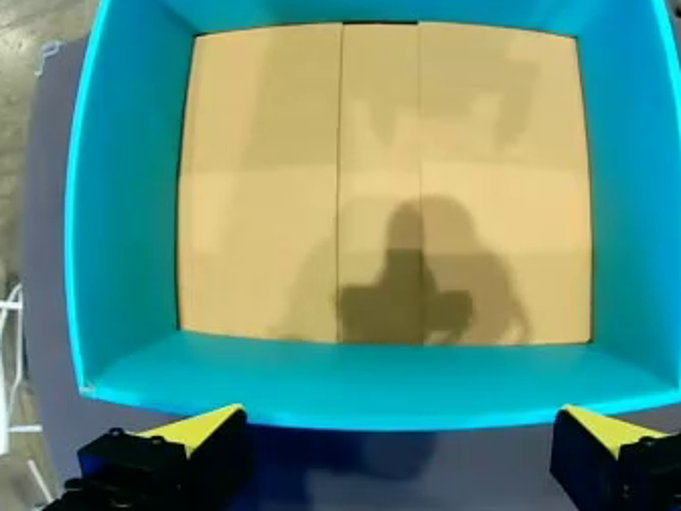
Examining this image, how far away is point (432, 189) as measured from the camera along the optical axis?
331mm

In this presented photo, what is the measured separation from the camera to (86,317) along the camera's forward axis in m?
0.236

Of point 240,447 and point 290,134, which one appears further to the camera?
point 290,134

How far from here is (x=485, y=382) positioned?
0.244 metres

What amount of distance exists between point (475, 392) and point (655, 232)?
5.98 inches

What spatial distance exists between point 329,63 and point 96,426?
434 millimetres

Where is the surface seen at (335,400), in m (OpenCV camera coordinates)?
(-0.004, 0.079, 0.227)

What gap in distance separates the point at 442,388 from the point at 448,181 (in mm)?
166

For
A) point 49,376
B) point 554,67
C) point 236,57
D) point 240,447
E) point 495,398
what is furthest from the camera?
point 49,376

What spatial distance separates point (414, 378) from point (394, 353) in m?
0.052

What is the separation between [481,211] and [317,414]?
206 mm

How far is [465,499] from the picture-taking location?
0.334m

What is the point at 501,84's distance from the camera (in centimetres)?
32.1

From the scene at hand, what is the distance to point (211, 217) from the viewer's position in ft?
1.166

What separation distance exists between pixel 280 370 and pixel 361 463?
139 millimetres

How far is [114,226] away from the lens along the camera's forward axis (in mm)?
271

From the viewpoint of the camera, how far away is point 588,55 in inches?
11.39

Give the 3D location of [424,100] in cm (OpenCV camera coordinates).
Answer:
(6.6, -12.7, 33.0)

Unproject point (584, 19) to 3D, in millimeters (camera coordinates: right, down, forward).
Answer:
(197, -201, 277)

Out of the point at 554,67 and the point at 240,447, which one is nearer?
the point at 240,447

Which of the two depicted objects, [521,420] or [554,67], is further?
[554,67]

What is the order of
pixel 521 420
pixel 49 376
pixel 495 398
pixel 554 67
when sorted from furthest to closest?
pixel 49 376 > pixel 554 67 > pixel 495 398 > pixel 521 420

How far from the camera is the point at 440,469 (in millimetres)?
337
